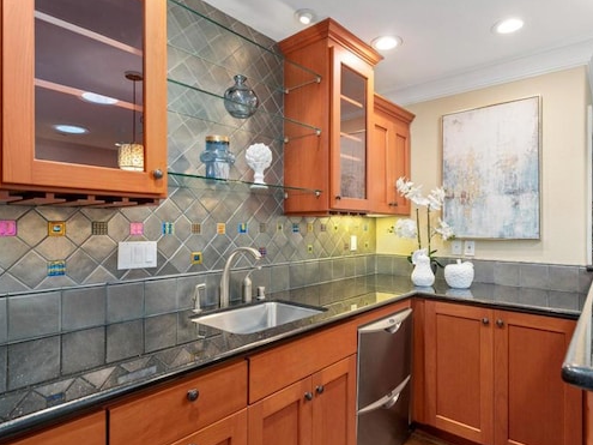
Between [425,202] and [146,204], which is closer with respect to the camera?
[146,204]

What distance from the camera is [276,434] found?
1.30 meters

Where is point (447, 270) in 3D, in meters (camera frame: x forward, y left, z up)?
(2.39, -1.01, -0.32)

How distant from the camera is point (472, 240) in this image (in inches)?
102

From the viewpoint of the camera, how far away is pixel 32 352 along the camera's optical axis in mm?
1121

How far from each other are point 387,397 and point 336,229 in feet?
3.85

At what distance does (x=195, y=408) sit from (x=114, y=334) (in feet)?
1.53

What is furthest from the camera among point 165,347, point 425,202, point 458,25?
point 425,202

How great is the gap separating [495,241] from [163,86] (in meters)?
2.30

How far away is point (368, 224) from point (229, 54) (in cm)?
166

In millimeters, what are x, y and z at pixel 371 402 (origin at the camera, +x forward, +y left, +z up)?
(1771, -378, -897)

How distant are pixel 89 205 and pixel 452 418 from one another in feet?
7.16

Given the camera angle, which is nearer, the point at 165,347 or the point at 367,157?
the point at 165,347

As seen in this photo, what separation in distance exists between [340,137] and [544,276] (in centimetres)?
160

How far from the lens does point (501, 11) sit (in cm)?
192

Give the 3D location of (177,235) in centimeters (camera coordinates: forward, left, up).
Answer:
(169, 55, -6)

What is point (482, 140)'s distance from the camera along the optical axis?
2.55m

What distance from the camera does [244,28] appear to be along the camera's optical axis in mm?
2056

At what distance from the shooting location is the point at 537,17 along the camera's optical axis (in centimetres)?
197

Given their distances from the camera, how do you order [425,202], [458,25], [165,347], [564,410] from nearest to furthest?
[165,347] < [564,410] < [458,25] < [425,202]

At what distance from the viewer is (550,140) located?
2310mm

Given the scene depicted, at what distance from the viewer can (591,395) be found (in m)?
0.73

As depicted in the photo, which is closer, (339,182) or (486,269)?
(339,182)
